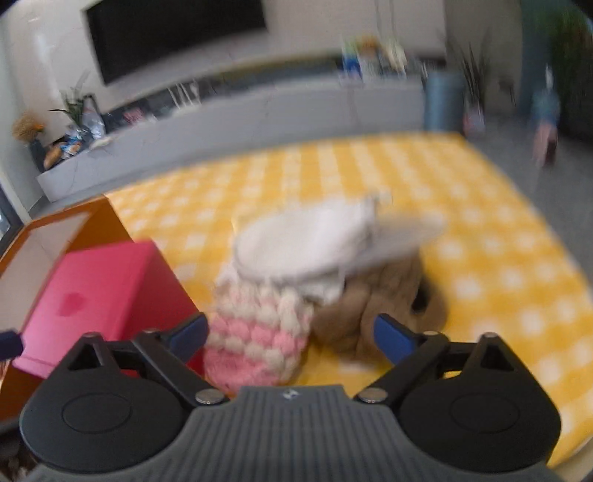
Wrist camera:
Query: Work out how far pixel (x=115, y=56) is from pixel (x=529, y=298). (in cm)
Result: 222.2 cm
Query: Which one is closer up, pixel (x=115, y=56) or pixel (x=229, y=345)?
Result: Pixel (x=229, y=345)
Query: How far off is pixel (x=198, y=431) from whoever took this picture, in cm?
Result: 4.5 cm
Query: Compare the depth of pixel (x=65, y=277) and pixel (x=206, y=271). Which is farther?
Result: Pixel (x=206, y=271)
Query: depth from camera for pixel (x=529, y=298)
(in cm)
Result: 21.0 cm
Query: Could you estimate how far pixel (x=175, y=322) is from the camera, in cm?
Result: 19.2 cm
Query: Determine the distance from pixel (x=175, y=322) to pixel (x=229, y=345). (in cm)
Result: 4.5 cm
